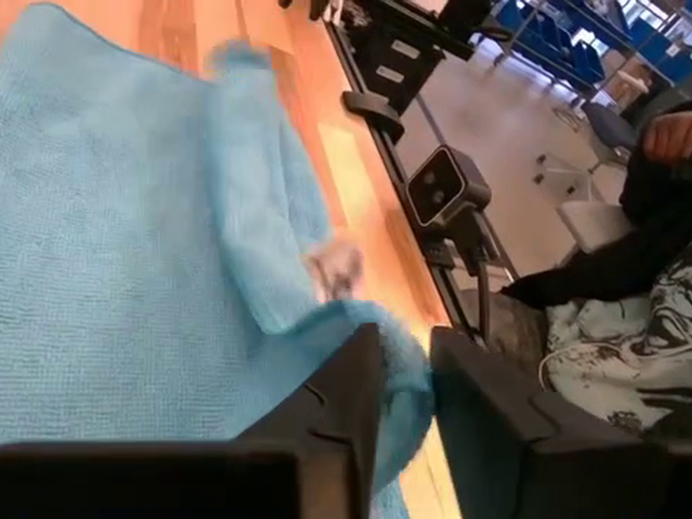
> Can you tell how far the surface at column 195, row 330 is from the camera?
around 8 in
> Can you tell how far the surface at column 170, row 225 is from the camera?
around 9 in
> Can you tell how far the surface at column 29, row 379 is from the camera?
around 6 in
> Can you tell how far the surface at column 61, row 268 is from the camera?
around 7 in
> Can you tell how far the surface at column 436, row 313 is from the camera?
around 11 in
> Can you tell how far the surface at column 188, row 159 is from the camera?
around 10 in
